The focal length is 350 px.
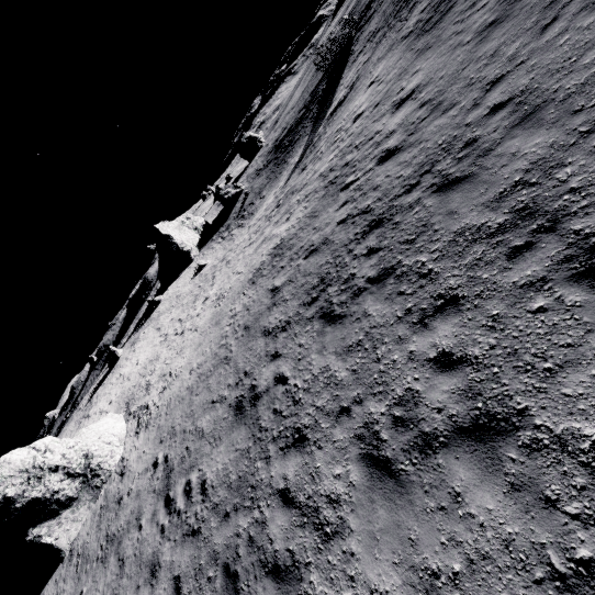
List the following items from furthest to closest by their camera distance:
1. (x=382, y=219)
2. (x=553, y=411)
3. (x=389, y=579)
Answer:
(x=382, y=219), (x=389, y=579), (x=553, y=411)

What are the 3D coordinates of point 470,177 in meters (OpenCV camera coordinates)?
(3.54, -2.49, 7.21)

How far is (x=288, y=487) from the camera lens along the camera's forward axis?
7129 millimetres

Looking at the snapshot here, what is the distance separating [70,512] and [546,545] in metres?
19.2

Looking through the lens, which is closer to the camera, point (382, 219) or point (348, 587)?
point (348, 587)

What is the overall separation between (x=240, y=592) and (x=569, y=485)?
6017 millimetres

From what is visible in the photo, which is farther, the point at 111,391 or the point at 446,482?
the point at 111,391

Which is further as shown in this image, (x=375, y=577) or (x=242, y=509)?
(x=242, y=509)

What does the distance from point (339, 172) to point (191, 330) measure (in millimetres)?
14316

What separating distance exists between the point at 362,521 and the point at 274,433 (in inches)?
135

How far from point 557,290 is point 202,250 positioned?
51.8m

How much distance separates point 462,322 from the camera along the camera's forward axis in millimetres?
5667

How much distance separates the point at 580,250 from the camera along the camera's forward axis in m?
4.68

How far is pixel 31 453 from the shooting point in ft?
52.0

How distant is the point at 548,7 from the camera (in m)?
7.72

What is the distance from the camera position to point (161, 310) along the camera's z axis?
42486 millimetres

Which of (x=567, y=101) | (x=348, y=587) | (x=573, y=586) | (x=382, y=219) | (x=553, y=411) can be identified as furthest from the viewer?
(x=382, y=219)

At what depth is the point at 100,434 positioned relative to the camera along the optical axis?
19148 millimetres

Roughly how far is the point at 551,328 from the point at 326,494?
437 centimetres

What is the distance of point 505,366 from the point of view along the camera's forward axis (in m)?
4.77

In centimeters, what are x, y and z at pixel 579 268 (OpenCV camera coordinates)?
(358, -38, 458)

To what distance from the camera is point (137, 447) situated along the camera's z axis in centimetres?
1664

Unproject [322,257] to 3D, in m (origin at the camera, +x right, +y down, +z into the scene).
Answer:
(0.80, -1.35, 11.61)
